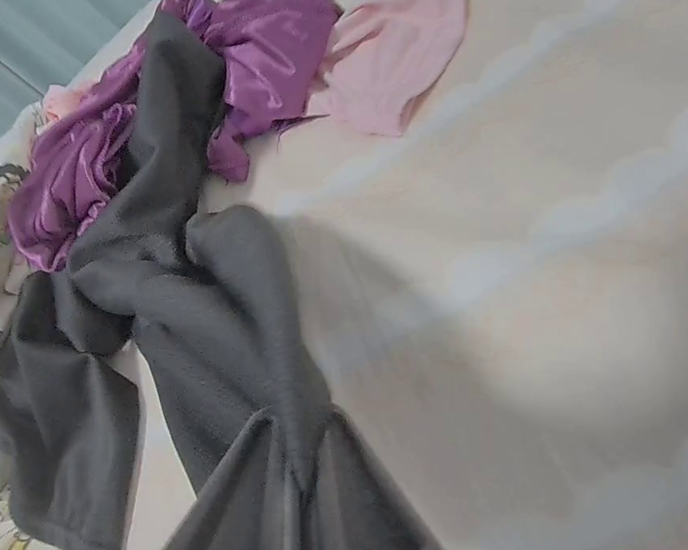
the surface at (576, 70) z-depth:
14 centimeters.
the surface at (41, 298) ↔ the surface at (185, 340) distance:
12 centimeters.
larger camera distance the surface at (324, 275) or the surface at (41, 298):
The surface at (41, 298).
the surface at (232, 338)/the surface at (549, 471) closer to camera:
The surface at (549, 471).
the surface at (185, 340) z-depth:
14 centimeters.
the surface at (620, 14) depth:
13 centimeters.
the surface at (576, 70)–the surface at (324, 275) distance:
13 centimeters.
